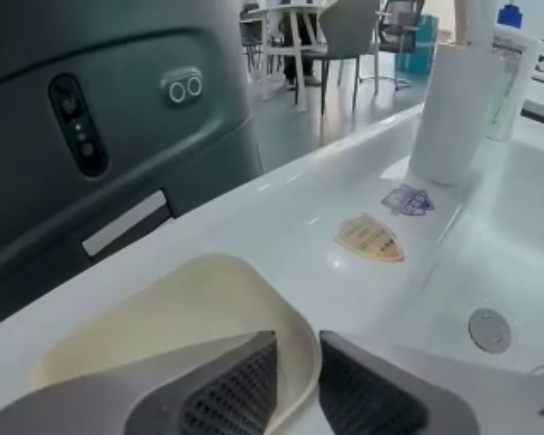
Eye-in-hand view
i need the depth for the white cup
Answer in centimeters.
~15.8 centimeters.

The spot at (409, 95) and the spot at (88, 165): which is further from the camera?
The spot at (409, 95).

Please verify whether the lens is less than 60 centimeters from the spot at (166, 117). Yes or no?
Yes.

